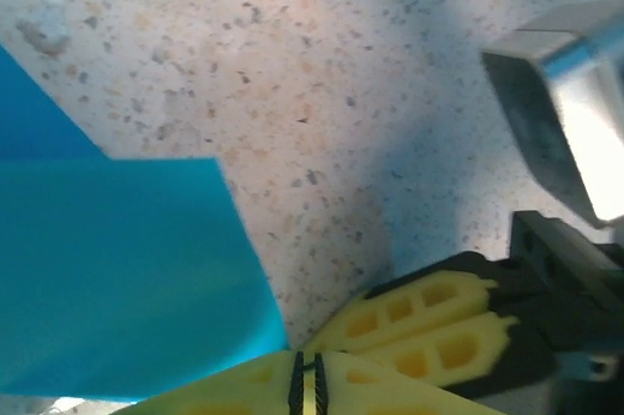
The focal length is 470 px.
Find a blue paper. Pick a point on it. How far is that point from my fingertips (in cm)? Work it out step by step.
Where the fingertips would meet: pixel (309, 373), depth ≈ 9.3 cm
Blue paper: pixel (91, 280), depth ≈ 9.2 cm
Ahead = object depth − fingertip depth = 9.2 − 9.3 = -0.1 cm
Right of the fingertips ≈ -4.3 cm
Down from the fingertips ≈ -1.9 cm
Distance = √(ahead² + right² + down²) = √((-0.1)² + (-4.3)² + (-1.9)²) = 4.7 cm
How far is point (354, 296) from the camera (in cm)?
15.2
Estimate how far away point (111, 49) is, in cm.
9.0
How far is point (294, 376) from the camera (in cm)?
7.8
